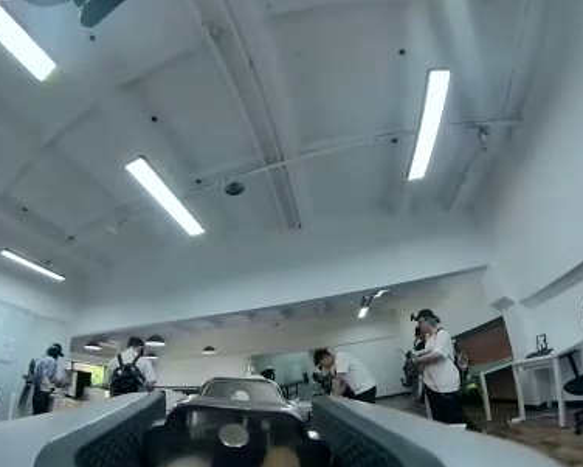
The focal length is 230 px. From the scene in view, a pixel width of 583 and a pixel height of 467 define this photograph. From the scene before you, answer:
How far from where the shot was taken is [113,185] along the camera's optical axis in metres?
2.742

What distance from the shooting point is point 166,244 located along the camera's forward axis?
13.216 feet

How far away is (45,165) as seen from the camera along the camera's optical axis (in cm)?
208.5

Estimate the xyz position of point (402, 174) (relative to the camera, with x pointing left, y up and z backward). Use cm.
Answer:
(-155.6, 84.3, -328.4)

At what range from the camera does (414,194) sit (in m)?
3.538

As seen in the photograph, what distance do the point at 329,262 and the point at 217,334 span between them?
142.54 inches

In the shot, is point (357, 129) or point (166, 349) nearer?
point (357, 129)

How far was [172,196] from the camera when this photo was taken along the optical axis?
2.121 meters

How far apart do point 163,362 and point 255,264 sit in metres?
4.174

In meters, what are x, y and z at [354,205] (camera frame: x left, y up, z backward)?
(-0.987, 0.446, -3.771)

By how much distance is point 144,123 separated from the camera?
2.226 m

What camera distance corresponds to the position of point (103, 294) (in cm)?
380.1

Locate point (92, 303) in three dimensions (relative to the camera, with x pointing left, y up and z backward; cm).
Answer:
(426.6, -138.2, -372.3)

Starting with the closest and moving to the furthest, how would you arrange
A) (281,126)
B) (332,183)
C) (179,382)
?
(281,126) → (332,183) → (179,382)

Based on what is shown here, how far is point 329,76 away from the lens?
218.0 cm

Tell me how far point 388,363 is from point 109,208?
287.95 inches

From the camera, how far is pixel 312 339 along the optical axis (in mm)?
5588

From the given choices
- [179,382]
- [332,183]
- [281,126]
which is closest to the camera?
[281,126]

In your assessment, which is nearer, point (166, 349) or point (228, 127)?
point (228, 127)

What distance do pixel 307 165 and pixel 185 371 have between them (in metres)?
5.457

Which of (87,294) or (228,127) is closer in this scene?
(228,127)

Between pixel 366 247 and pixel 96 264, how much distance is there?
16.856 ft

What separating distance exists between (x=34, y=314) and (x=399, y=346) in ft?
29.233
